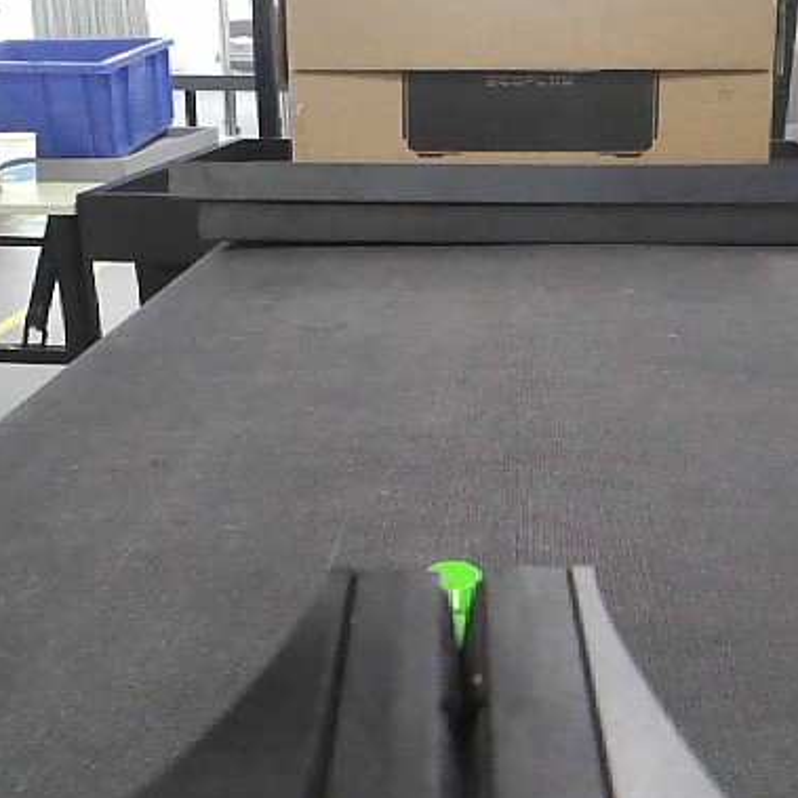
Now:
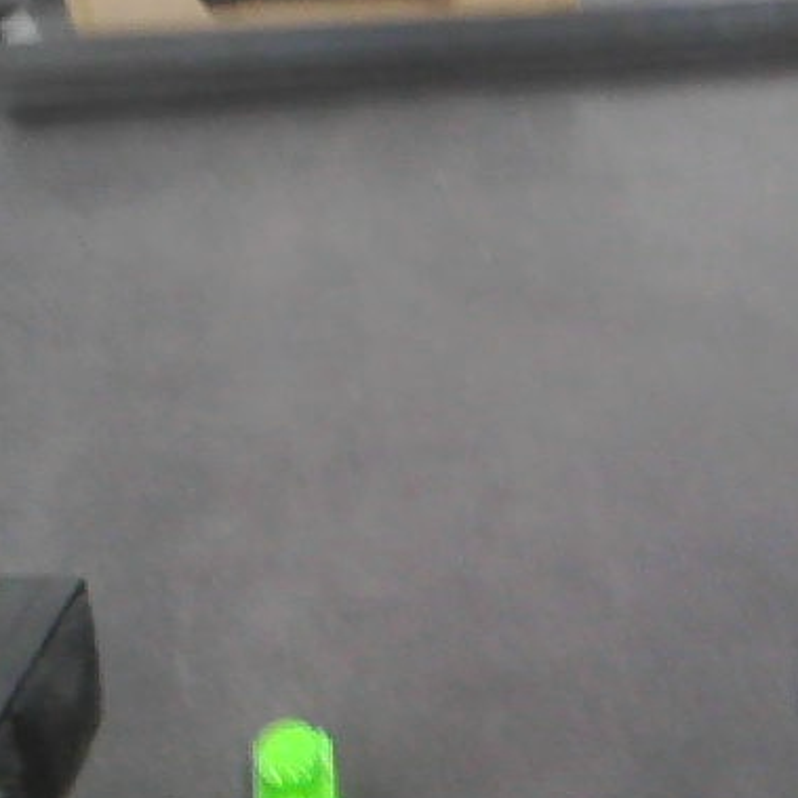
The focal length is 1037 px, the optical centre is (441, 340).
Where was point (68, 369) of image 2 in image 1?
[242, 380]
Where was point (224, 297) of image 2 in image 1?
[402, 350]
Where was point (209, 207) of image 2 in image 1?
[394, 299]
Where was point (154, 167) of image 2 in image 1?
[346, 276]
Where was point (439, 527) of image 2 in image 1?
[622, 510]
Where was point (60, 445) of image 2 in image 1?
[223, 427]
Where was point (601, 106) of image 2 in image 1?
[795, 258]
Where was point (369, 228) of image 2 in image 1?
[552, 316]
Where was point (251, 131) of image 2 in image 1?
[440, 260]
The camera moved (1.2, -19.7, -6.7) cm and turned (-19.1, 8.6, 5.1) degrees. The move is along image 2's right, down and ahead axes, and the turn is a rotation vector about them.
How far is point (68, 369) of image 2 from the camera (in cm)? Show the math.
In image 1: (242, 380)
Lens distortion: small
With the camera's turn undone = (242, 380) rotated by (19.1, -8.6, -5.1) degrees = (50, 46)
Shift in y = 46 - 369 = -323 px
Pixels from centre = 46 - 340 = -294 px
Depth = (focal length * move down - pixels from centre * move ahead) / shift = (1037 * (-19.7) - (-294) * (-6.7)) / (-323) = (-20428.9 - 1969.8) / (-323) = -22398.7 / (-323) = 69.3 cm
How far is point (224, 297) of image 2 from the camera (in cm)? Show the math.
In image 1: (402, 350)
Lens distortion: small
With the camera's turn undone = (402, 350) rotated by (19.1, -8.6, -5.1) degrees = (221, 0)
Shift in y = 0 - 297 = -297 px
Pixels from centre = 0 - 340 = -340 px
Depth = (focal length * move down - pixels from centre * move ahead) / shift = (1037 * (-19.7) - (-340) * (-6.7)) / (-297) = (-20428.9 - 2278) / (-297) = -22706.9 / (-297) = 76.5 cm
